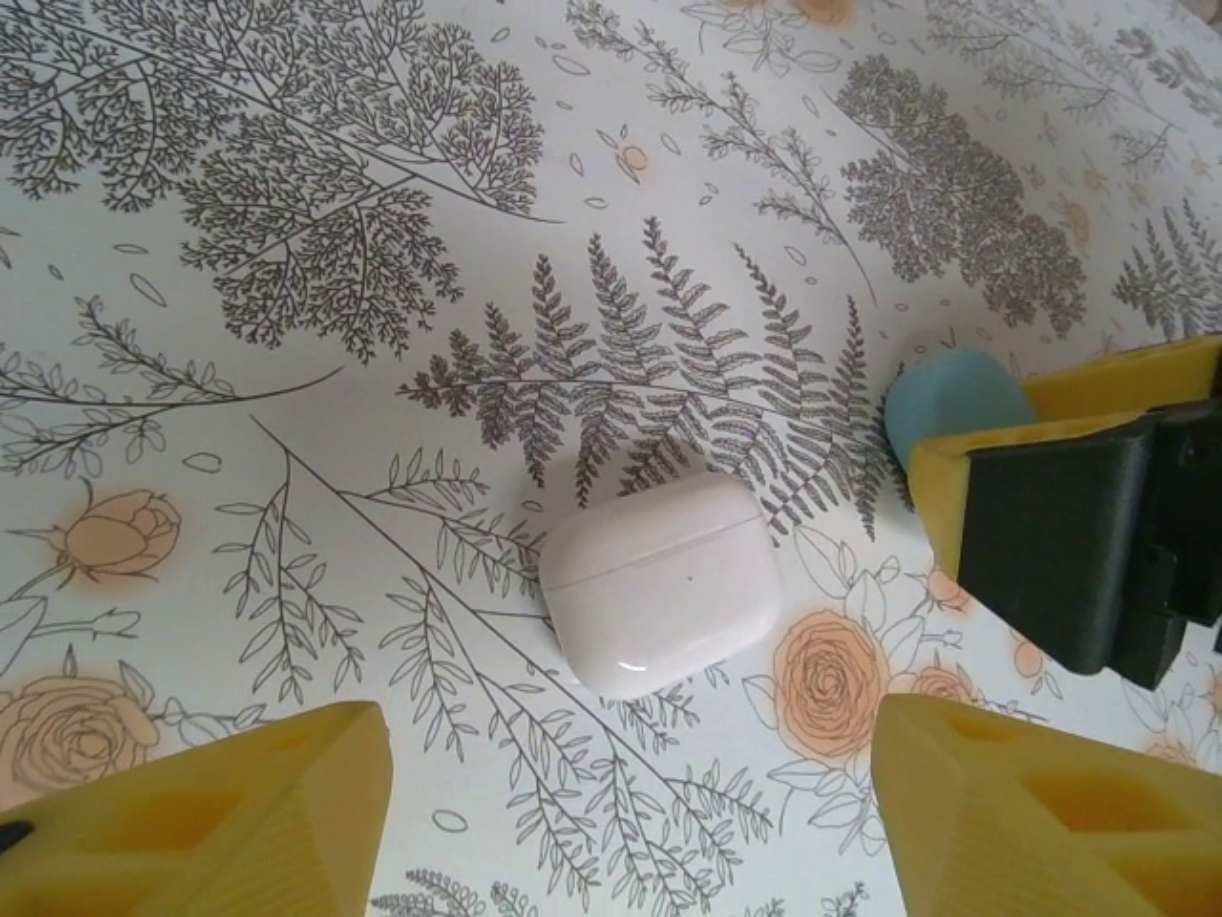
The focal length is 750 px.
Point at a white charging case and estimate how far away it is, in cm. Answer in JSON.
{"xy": [665, 581], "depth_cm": 16.9}
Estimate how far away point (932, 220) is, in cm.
26.6
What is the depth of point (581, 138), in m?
0.211
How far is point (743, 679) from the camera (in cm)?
19.5
